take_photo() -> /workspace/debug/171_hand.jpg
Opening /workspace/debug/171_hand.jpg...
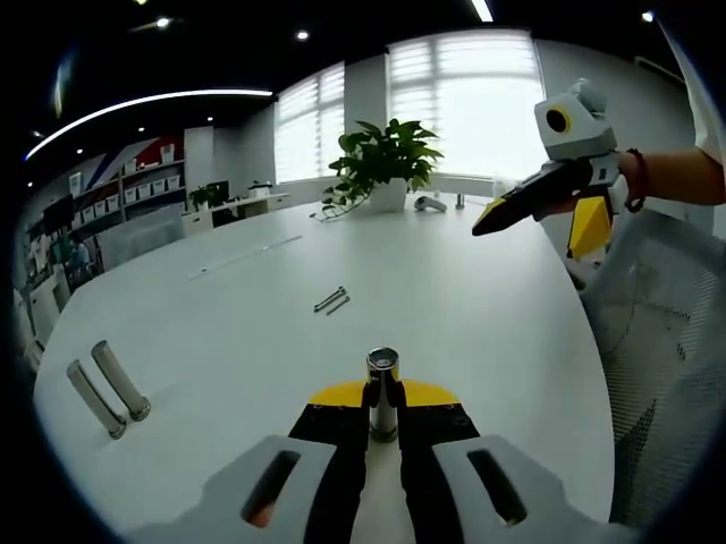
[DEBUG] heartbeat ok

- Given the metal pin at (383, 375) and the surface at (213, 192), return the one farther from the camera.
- The surface at (213, 192) is more distant.
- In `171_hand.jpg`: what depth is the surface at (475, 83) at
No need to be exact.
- The camera is 1.7m from the surface at (475, 83).
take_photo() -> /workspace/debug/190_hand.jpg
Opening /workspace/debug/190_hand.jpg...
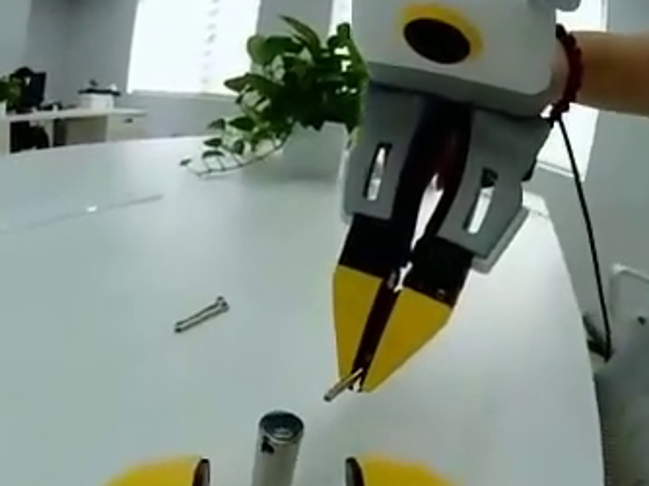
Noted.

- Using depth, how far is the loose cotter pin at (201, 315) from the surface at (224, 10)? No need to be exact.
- Close to 3.5m.
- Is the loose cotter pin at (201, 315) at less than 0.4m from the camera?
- Yes
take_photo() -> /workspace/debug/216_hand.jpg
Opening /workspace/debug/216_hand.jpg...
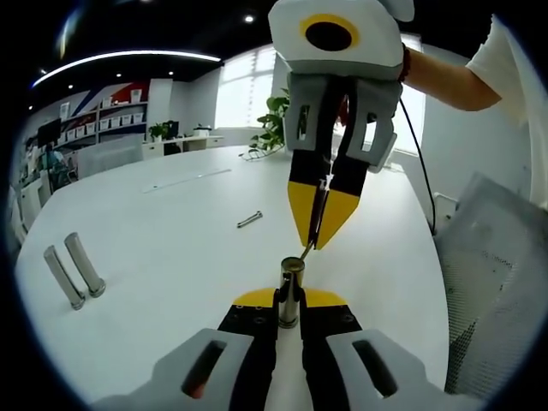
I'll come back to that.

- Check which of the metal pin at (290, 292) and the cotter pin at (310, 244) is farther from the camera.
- The more distant is the cotter pin.
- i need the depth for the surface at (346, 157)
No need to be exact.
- The depth is 0.1m.
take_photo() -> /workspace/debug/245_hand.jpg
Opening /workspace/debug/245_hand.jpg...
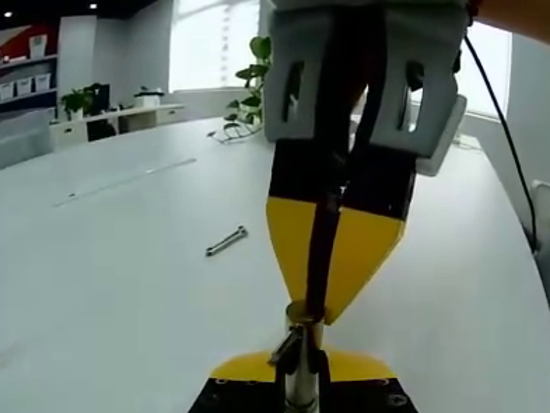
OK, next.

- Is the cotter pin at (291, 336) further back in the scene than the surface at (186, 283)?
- No
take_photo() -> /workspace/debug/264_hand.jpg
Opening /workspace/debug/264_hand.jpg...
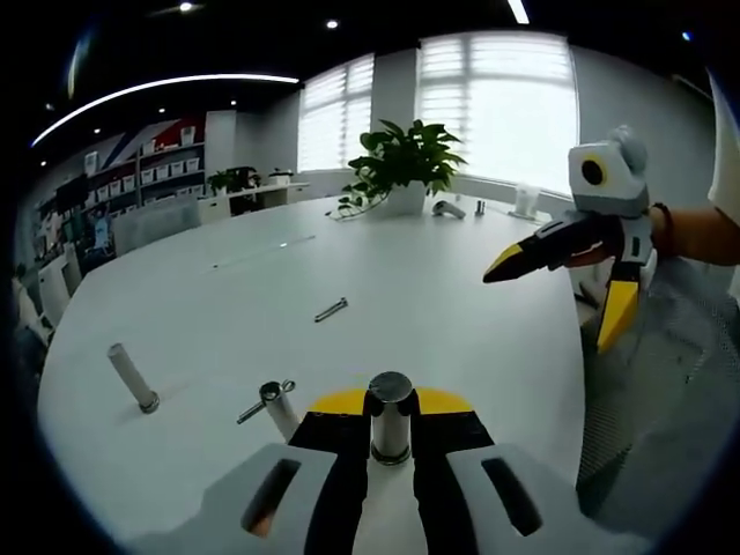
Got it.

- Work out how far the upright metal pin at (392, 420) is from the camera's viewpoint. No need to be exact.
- The camera is 0.1m from the upright metal pin at (392, 420).
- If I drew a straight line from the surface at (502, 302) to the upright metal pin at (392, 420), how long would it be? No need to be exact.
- Looks like 0.3m.
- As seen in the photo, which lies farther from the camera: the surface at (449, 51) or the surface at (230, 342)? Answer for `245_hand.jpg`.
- It's the surface at (230, 342).
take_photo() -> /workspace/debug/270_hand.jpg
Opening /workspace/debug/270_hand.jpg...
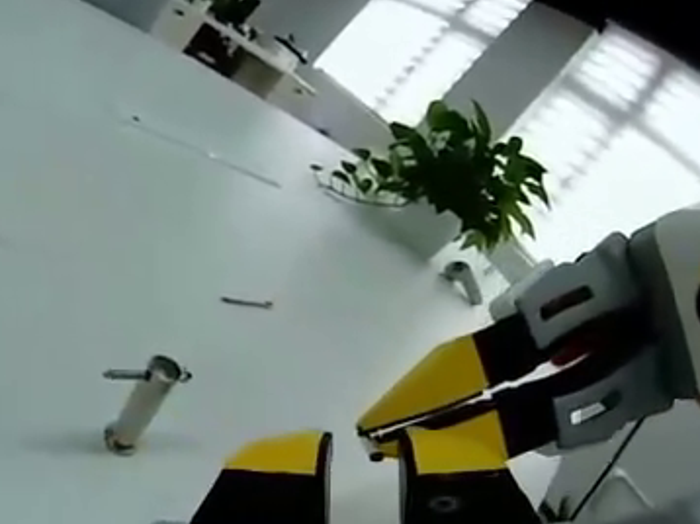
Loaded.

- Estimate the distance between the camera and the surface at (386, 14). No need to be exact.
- The camera is 3.6m from the surface at (386, 14).
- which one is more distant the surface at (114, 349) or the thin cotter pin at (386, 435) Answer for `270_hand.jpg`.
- The surface at (114, 349).
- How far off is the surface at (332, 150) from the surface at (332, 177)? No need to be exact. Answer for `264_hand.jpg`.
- It comes to 0.4m.
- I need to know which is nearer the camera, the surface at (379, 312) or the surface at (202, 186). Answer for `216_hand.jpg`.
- The surface at (379, 312).
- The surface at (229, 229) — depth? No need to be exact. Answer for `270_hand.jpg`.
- Roughly 0.4m.
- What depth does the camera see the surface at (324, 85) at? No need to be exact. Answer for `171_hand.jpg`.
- Roughly 2.6m.
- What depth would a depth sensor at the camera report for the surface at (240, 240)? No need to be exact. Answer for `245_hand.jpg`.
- 0.3m from the camera.
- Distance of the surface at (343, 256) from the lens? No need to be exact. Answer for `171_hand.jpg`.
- Close to 0.4m.
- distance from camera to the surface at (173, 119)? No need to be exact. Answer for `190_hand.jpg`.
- The depth is 3.5m.
